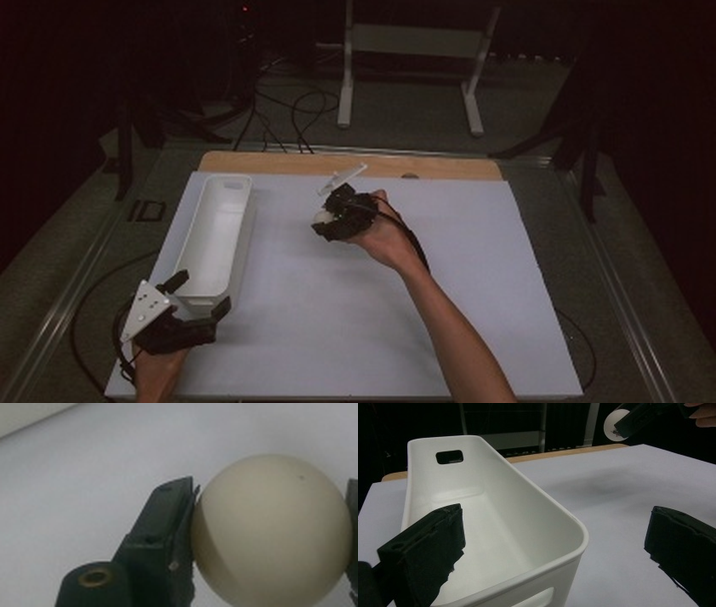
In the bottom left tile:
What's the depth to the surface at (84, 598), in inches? Roughly 2.6 inches.
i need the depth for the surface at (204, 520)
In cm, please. Maybe 8.9 centimetres.
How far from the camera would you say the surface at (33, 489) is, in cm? The depth is 25.3 centimetres.
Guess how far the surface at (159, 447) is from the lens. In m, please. 0.257 metres from the camera.
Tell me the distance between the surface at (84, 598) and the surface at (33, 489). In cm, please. Around 20.2 centimetres.
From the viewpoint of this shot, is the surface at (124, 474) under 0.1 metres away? No
